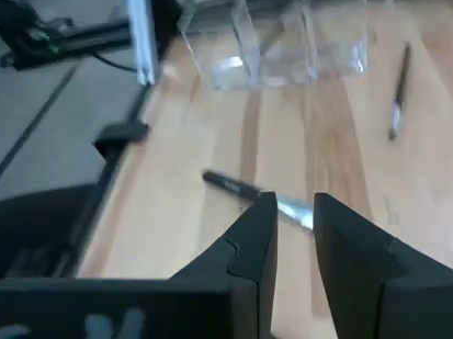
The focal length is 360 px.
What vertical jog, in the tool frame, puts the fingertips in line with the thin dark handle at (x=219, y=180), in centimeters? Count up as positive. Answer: -8.0
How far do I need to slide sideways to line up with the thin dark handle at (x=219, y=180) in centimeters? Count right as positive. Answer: -4.6
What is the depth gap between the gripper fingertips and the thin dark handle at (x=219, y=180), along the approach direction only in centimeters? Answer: 17.7
